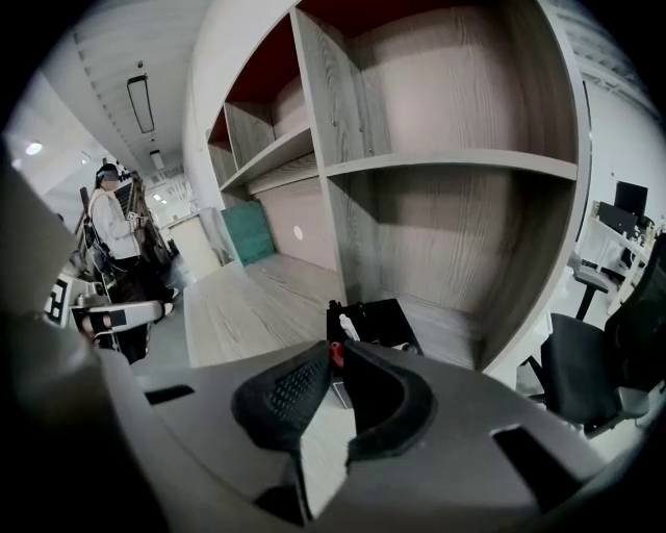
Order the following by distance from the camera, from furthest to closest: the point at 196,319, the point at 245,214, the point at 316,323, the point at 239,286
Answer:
the point at 245,214
the point at 239,286
the point at 196,319
the point at 316,323

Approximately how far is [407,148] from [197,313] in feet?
2.268

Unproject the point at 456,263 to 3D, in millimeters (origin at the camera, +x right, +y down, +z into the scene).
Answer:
(212, -2, 244)

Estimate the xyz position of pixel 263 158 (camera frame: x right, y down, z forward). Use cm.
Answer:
(-14.6, -20.9, 25.7)

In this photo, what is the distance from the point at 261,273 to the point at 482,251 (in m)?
0.631

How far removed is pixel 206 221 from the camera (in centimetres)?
167.5

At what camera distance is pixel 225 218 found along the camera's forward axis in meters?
0.527

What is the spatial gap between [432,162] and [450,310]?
0.297 m

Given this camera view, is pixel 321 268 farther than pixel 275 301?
Yes

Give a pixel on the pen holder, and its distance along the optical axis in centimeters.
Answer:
[380, 319], 17.9 centimeters

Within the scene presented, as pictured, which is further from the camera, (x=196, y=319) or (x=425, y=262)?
(x=196, y=319)

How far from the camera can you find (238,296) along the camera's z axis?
0.448 metres

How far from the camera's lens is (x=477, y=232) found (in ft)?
0.654

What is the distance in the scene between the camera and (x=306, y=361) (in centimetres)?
7.9

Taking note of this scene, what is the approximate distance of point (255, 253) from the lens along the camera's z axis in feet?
2.159

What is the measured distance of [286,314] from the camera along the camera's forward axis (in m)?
0.357

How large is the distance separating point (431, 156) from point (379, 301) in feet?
0.521

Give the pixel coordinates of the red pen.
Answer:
(334, 356)

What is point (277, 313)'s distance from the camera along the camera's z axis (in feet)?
1.194
